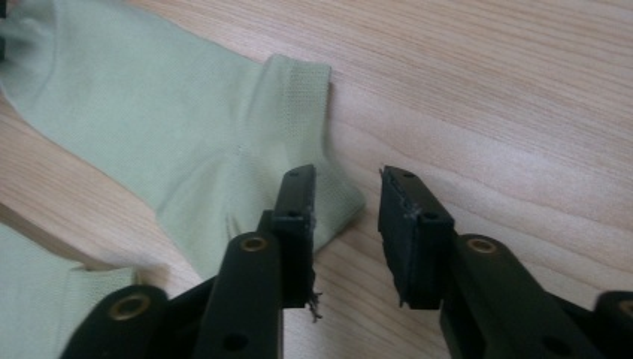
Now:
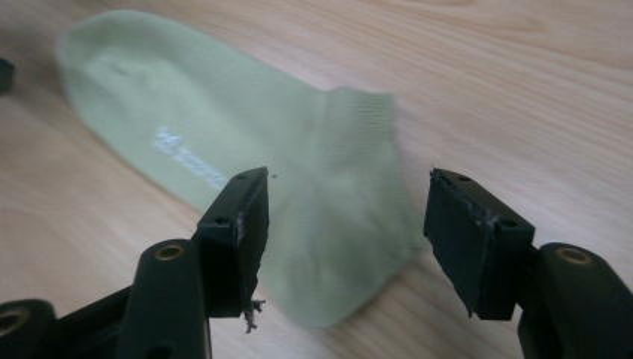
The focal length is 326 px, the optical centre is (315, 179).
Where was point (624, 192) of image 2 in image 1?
[599, 96]
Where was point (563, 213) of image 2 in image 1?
[540, 126]
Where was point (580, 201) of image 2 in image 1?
[556, 111]
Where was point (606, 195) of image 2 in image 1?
[582, 101]
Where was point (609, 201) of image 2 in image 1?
[585, 107]
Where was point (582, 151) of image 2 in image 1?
[554, 60]
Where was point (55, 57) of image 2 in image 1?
out of view
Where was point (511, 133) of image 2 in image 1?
[479, 52]
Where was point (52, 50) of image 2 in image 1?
out of view
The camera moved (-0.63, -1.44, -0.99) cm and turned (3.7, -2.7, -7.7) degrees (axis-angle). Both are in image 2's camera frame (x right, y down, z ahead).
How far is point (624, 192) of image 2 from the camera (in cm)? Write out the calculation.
In image 1: (599, 96)
Lens distortion: small
Without the rotation = (599, 96) rotated by (-3.7, 2.7, 7.7) degrees = (631, 156)
Disparity in y = 156 - 192 = -36 px
Pixels from centre = 156 - 179 = -23 px
Depth = (focal length · move down - pixels from centre · move ahead) / disparity = (326 · (-1.44) - (-23) · (-0.99)) / (-36) = (-469.44 - 22.77) / (-36) = -492.21 / (-36) = 13.7 cm
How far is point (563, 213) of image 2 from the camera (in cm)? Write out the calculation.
In image 1: (540, 126)
Lens distortion: small
Without the rotation = (540, 126) rotated by (-3.7, 2.7, 7.7) degrees = (566, 178)
Disparity in y = 178 - 213 = -35 px
Pixels from centre = 178 - 179 = -1 px
Depth = (focal length · move down - pixels from centre · move ahead) / disparity = (326 · (-1.44) - (-1) · (-0.99)) / (-35) = (-469.44 - 0.99) / (-35) = -470.43 / (-35) = 13.4 cm
